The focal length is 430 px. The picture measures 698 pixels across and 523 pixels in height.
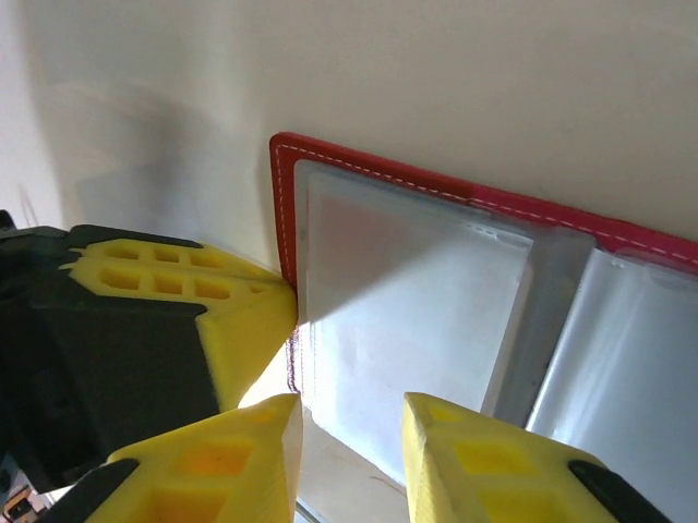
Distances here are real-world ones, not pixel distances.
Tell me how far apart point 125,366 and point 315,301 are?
0.05 m

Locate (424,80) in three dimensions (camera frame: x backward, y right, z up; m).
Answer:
(-0.088, 0.016, 0.038)

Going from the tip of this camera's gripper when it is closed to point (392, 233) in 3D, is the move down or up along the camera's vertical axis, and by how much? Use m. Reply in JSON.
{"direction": "up", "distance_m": 0.040}

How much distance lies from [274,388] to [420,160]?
121mm

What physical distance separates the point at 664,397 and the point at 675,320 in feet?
0.05

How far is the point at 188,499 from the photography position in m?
0.06

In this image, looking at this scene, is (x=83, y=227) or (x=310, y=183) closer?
(x=310, y=183)

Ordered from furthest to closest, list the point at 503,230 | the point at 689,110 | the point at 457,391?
the point at 457,391 → the point at 503,230 → the point at 689,110

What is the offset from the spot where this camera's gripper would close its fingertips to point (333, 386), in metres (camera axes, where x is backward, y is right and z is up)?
(-0.048, -0.006, -0.008)

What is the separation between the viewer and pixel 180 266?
13.1 cm

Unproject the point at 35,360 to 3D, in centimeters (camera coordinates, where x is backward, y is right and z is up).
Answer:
(-10.2, -7.5, -2.4)

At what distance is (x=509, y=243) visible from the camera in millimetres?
85

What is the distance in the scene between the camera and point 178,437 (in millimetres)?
70

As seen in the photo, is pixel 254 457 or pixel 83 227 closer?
pixel 254 457

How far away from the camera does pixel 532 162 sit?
0.267 ft

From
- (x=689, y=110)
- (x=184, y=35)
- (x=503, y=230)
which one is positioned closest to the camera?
(x=689, y=110)

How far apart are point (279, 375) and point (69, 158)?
0.17 meters

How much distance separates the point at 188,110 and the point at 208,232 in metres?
0.05

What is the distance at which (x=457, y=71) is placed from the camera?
0.08m

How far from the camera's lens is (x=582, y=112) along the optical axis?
7.3cm

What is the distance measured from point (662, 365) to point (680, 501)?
0.091 feet

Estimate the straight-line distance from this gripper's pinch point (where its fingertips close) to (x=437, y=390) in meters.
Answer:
0.03

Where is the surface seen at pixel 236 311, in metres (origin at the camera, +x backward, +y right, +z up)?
(-0.116, -0.030, -0.013)

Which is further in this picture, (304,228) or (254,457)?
(304,228)

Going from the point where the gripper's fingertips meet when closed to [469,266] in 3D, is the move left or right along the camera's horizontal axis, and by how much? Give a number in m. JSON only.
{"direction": "right", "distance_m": 0.025}

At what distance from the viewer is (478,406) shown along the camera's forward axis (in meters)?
0.10

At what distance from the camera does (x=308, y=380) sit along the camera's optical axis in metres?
0.15
